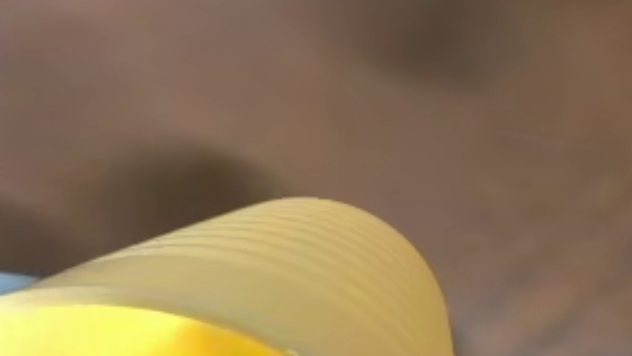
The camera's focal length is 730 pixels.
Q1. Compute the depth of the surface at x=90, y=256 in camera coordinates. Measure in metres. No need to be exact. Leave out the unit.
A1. 0.34

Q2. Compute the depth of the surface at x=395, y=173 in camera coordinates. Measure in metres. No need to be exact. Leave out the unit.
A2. 0.30

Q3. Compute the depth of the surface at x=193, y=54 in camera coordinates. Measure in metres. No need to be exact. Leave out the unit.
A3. 0.34

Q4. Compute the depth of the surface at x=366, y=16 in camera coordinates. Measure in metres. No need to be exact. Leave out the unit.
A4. 0.31

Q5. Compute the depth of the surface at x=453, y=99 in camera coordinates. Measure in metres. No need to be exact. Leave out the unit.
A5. 0.30

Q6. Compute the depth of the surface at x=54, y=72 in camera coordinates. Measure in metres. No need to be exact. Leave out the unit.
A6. 0.36

